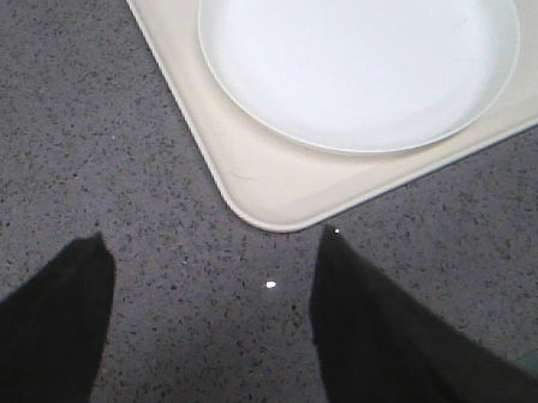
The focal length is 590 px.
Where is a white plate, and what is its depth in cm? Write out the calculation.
Position in the image: (359, 29)
Opposite edges: (198, 28), (518, 28)
Size in pixels = 518 − 198 = 320 px
Real size ≈ 18.4 cm
Distance from the camera = focal length × real size / size in pixels = 590 × 18.4 / 320 = 33.9 cm
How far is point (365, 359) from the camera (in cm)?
9.3
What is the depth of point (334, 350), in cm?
10.7
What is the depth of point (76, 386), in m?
0.101
